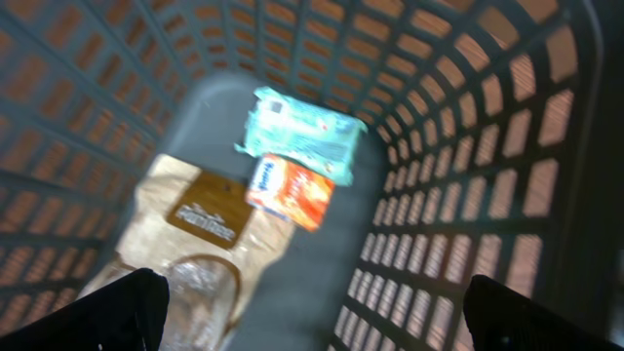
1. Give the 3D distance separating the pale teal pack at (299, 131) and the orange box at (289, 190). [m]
approx. 0.063 m
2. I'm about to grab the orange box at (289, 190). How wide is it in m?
approx. 0.052 m
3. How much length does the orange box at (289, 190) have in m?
approx. 0.077 m
